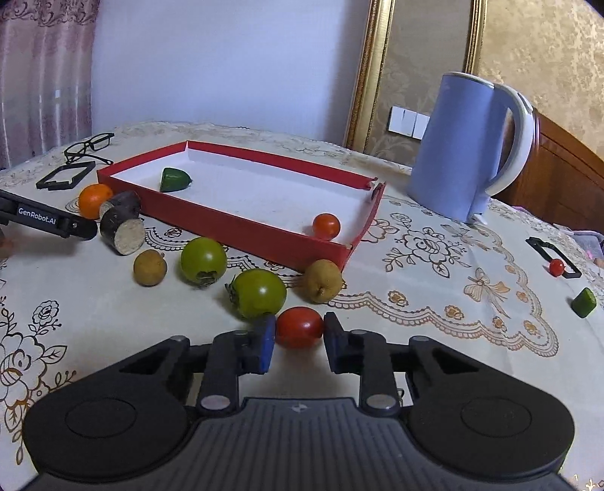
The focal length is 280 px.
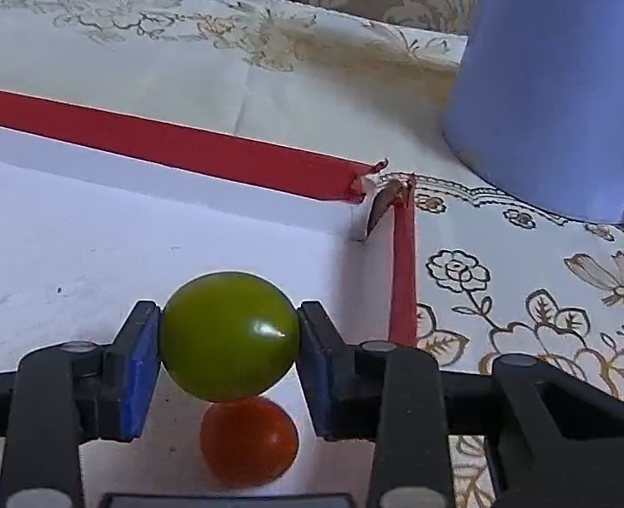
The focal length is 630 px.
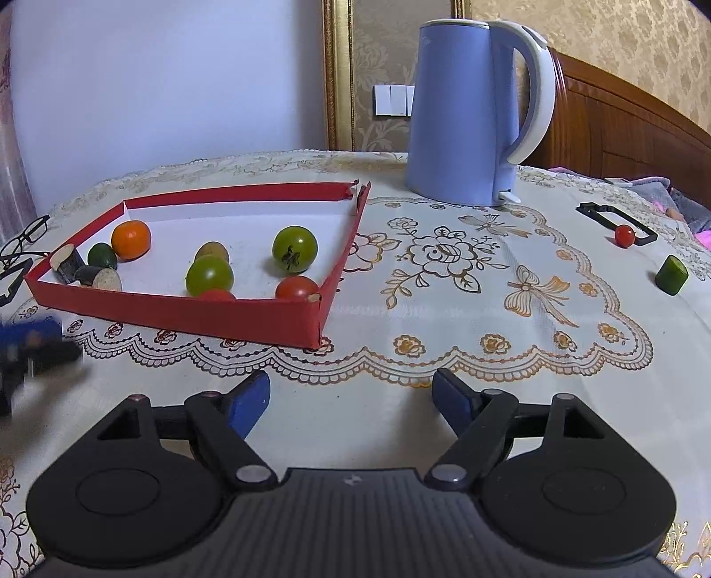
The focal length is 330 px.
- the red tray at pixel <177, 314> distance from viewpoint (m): 0.182
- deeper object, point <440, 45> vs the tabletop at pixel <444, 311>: point <440, 45>
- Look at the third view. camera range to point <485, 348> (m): 0.180
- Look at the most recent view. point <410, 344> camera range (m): 0.186
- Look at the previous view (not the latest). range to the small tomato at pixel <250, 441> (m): 0.163
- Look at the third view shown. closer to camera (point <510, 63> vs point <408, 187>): point <510, 63>
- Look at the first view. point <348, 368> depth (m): 0.095
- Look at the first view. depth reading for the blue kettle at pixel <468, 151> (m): 0.339
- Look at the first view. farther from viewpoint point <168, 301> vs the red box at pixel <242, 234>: red box at pixel <242, 234>
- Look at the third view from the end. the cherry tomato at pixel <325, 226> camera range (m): 0.257
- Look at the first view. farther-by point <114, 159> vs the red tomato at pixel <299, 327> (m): 0.270
